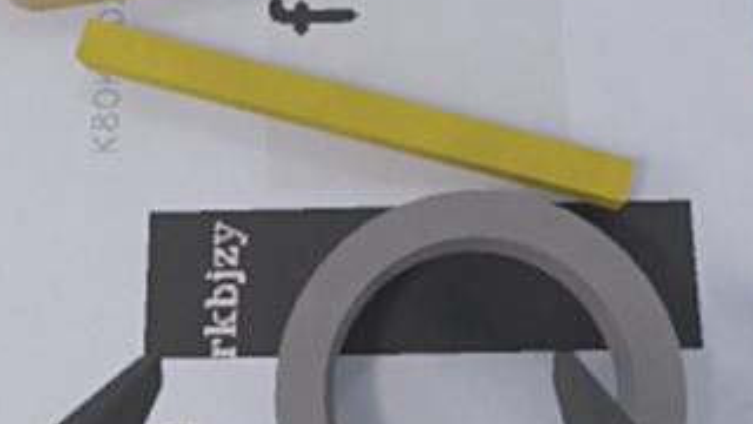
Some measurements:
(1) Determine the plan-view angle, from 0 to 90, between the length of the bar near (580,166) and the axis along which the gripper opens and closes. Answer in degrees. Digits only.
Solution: 16
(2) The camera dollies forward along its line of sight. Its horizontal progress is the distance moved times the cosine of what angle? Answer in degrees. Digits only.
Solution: 79
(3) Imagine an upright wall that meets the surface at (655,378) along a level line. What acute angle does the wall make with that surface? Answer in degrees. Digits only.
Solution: 90
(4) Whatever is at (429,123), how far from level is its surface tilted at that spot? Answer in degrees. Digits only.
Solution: 0
